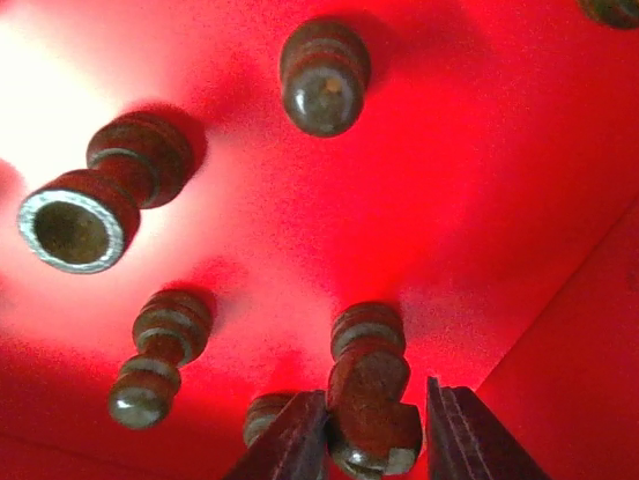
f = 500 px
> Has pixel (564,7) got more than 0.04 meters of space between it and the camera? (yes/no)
yes
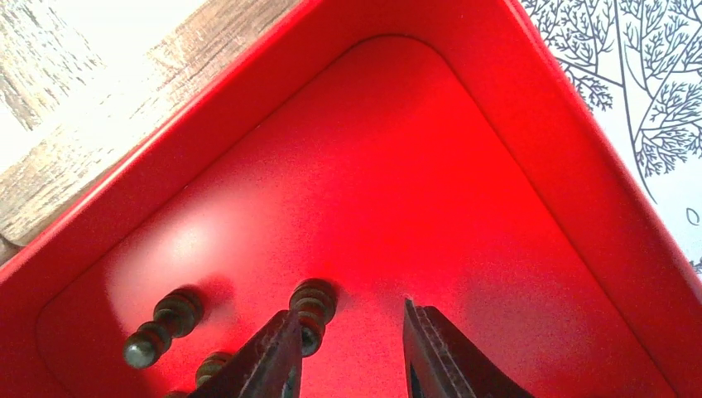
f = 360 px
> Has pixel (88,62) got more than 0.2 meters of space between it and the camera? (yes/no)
no
